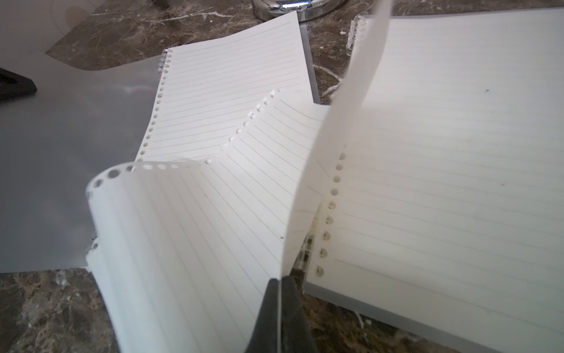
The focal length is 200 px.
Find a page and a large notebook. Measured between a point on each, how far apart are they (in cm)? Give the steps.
Page: pixel (220, 74), depth ≈ 23.4 cm
Large notebook: pixel (416, 175), depth ≈ 13.6 cm
Gap across the image ≈ 19.9 cm
Depth gap = 23.4 - 13.6 = 9.8 cm
Distance = √(gap across the image² + depth gap²) = √(19.9² + 9.8²) = 22.2 cm
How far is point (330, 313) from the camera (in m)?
0.12
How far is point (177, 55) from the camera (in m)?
0.27
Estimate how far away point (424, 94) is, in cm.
16.2
